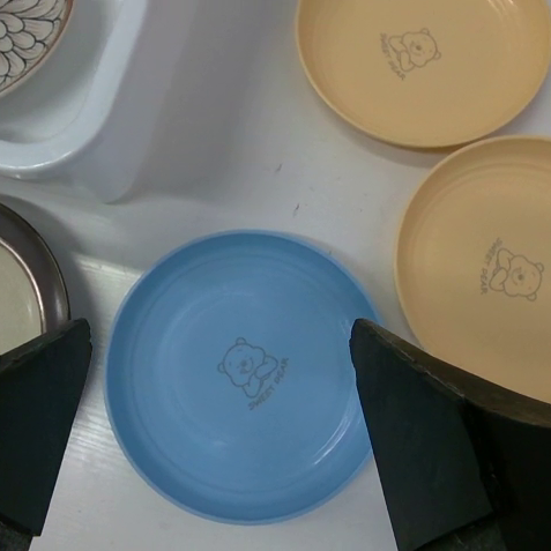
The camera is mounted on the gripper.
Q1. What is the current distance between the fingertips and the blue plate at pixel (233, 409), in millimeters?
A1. 200

